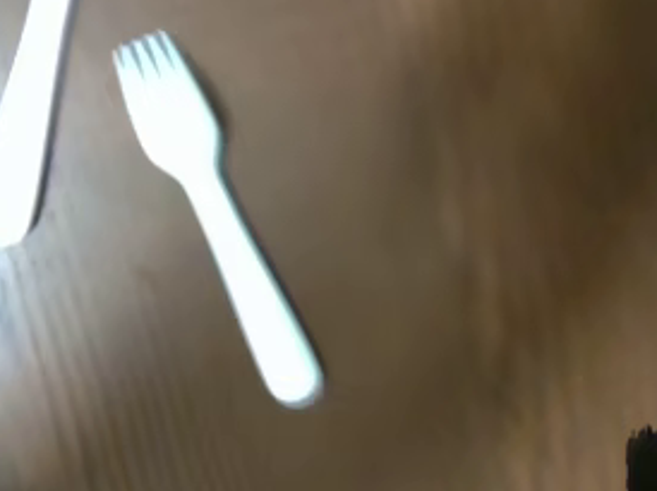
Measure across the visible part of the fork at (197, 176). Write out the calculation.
Real span ≈ 16.1 cm
Edge pixels: (138, 38), (296, 406)
Span in the image = √((296 - 138)² + (406 - 38)²) = 400 px
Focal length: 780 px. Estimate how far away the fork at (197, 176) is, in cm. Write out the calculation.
Distance = focal length × real span / span in the image = 780 × 16.1 / 400 = 31.4 cm
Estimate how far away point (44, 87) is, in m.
0.290
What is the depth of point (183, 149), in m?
0.296
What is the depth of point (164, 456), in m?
0.328
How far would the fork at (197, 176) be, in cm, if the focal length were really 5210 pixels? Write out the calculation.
Distance = focal length × real span / span in the image = 5210 × 16.1 / 400 = 209.7 cm
